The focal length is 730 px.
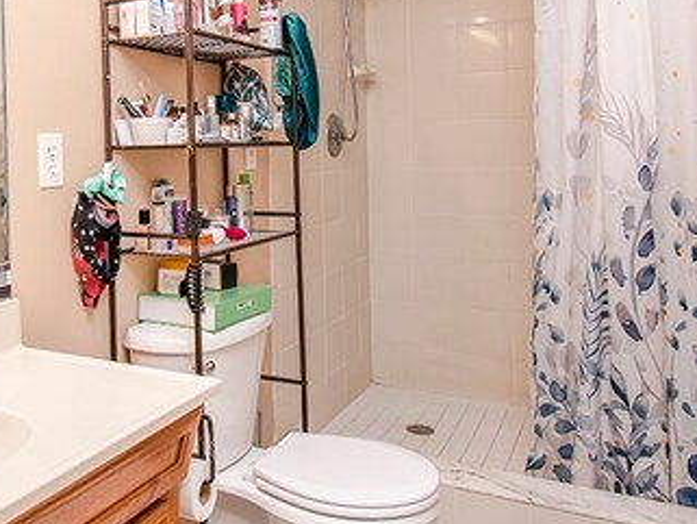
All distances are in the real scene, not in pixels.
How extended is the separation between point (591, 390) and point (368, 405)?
3.49ft

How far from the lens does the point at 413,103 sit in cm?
327

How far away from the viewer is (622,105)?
7.50 ft

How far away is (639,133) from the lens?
2.28 m

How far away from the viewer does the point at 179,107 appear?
6.35 feet

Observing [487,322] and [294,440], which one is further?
[487,322]

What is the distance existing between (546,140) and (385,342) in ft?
4.50

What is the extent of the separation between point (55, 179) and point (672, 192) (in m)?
1.73

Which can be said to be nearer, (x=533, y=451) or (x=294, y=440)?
(x=294, y=440)

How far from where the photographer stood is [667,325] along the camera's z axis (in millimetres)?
2321

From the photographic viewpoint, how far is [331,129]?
290cm

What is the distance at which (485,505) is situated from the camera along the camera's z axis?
2346 millimetres

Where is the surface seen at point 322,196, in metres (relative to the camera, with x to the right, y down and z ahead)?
(-0.11, -0.26, 2.84)

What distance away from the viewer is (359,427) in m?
3.02

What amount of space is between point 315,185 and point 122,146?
1180 millimetres

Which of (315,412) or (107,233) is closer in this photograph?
(107,233)

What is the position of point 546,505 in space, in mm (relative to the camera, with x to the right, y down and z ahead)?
(526, 663, 2296)

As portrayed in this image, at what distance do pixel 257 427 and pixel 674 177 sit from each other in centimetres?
145

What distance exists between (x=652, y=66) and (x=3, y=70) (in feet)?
5.95

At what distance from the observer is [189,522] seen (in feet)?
6.85

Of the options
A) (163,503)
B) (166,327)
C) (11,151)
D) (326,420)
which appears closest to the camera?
(163,503)

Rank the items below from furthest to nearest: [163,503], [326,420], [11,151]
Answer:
[326,420]
[11,151]
[163,503]

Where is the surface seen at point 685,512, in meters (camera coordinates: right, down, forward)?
(0.89, 0.66, 2.31)
